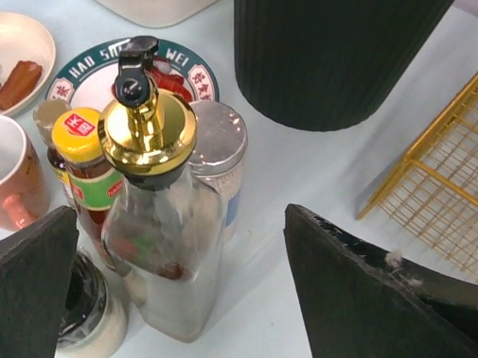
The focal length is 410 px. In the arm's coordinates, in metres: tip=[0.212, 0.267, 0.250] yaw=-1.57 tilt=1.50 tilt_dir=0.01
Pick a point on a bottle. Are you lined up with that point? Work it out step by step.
Bottle: pixel (162, 230)
Where the gripper would land if lowered vertically: (188, 272)
Offset right in the picture ≈ -0.010 m
Offset up in the picture ≈ 0.009 m
Picture right, in the arm's axes = (cos(yaw), sin(yaw)) = (cos(-1.57), sin(-1.57)) = (0.001, -1.000)
Picture up, in the arm's axes = (-sin(yaw), cos(yaw)) = (1.000, 0.001)
Move = offset right × picture right + offset up × picture up = -0.010 × (0.001, -1.000) + 0.009 × (1.000, 0.001) = (0.009, 0.010) m
New position = tip + move = (0.212, 0.267) + (0.009, 0.010) = (0.221, 0.277) m
Distance to move = √(0.009² + 0.010²) = 0.013 m
Lined up (within 0.02 m)? 0.013 < 0.02, so yes
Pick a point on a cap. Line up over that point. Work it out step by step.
Cap: pixel (76, 140)
Where the gripper would land if lowered vertically: (188, 272)
Offset right in the picture ≈ -0.061 m
Offset up in the picture ≈ 0.071 m
Picture right, in the arm's axes = (cos(yaw), sin(yaw)) = (cos(-1.57), sin(-1.57)) = (0.001, -1.000)
Picture up, in the arm's axes = (-sin(yaw), cos(yaw)) = (1.000, 0.001)
Move = offset right × picture right + offset up × picture up = -0.061 × (0.001, -1.000) + 0.071 × (1.000, 0.001) = (0.071, 0.061) m
New position = tip + move = (0.212, 0.267) + (0.071, 0.061) = (0.283, 0.328) m
Distance to move = √(0.071² + 0.061²) = 0.094 m
Lined up before the move (within 0.02 m)? 0.094 ≥ 0.02, so no
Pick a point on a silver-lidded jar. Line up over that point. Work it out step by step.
Silver-lidded jar: pixel (218, 156)
Where the gripper would land if lowered vertically: (188, 272)
Offset right in the picture ≈ 0.019 m
Offset up in the picture ≈ 0.087 m
Picture right, in the arm's axes = (cos(yaw), sin(yaw)) = (cos(-1.57), sin(-1.57)) = (0.001, -1.000)
Picture up, in the arm's axes = (-sin(yaw), cos(yaw)) = (1.000, 0.001)
Move = offset right × picture right + offset up × picture up = 0.019 × (0.001, -1.000) + 0.087 × (1.000, 0.001) = (0.087, -0.019) m
New position = tip + move = (0.212, 0.267) + (0.087, -0.019) = (0.299, 0.248) m
Distance to move = √(0.087² + (-0.019)²) = 0.089 m
Lined up before the move (within 0.02 m)? 0.089 ≥ 0.02, so no
